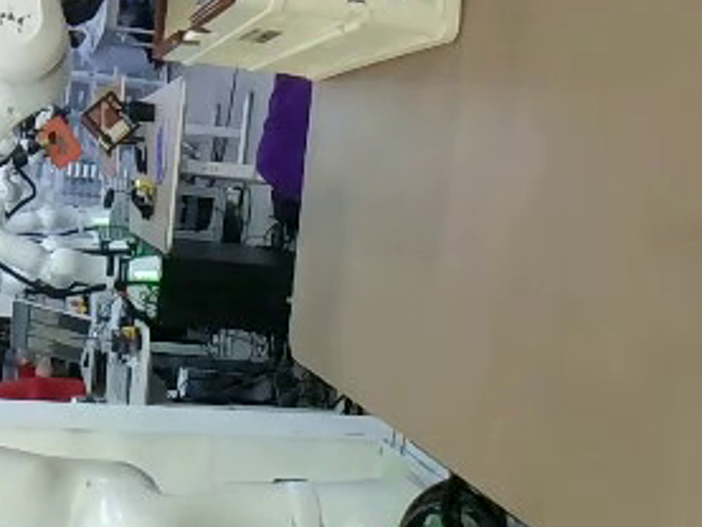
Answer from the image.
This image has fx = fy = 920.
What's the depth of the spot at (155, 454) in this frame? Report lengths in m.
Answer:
The depth is 1.897 m.
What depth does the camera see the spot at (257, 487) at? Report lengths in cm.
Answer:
Its depth is about 98.3 cm.
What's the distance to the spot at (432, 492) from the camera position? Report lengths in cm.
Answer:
About 92.5 cm from the camera.
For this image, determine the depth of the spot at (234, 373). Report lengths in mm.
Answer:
Somewhere near 3799 mm.
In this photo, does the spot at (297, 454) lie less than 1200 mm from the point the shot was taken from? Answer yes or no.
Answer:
no
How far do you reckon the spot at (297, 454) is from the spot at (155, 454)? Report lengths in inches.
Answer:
Roughly 12.9 in.
